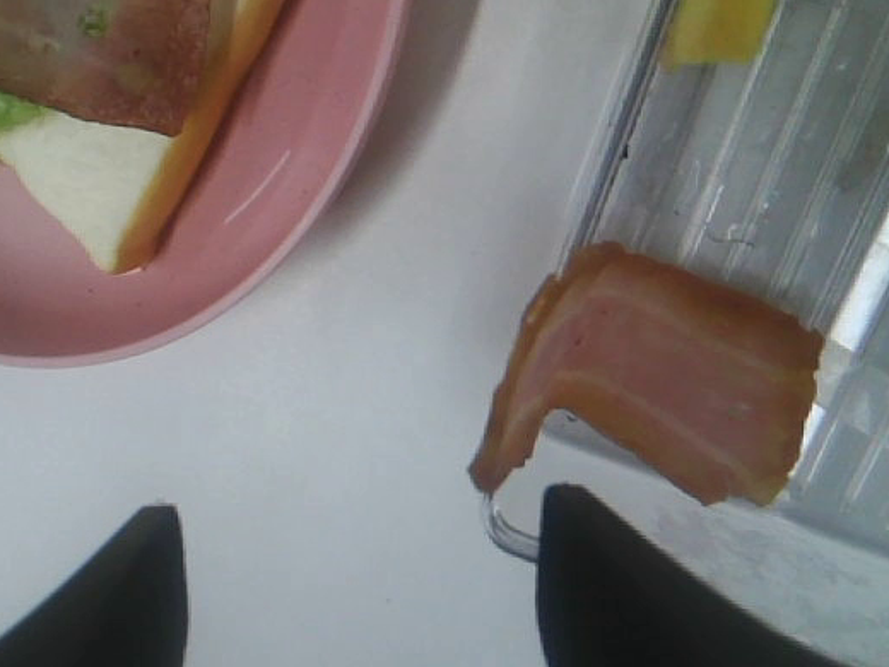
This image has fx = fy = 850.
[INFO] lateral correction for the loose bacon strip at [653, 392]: right
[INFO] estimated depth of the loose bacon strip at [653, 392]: 194 mm
